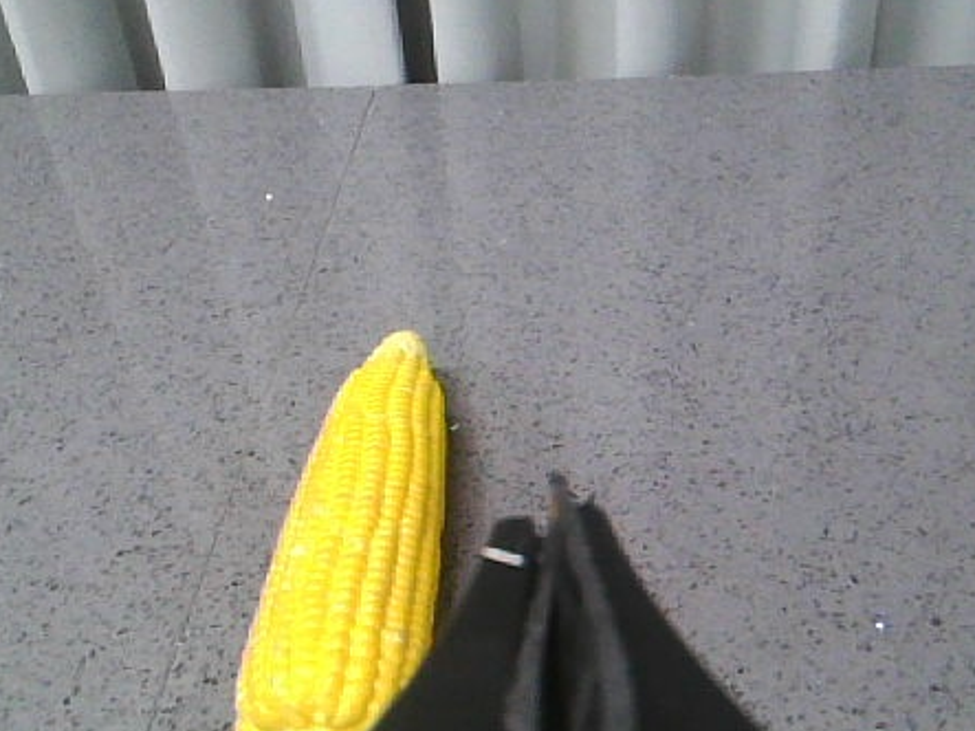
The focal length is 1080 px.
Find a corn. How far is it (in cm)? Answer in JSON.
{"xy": [344, 624], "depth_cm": 29.0}
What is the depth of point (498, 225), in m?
0.541
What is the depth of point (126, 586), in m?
0.364
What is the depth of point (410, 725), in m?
0.076
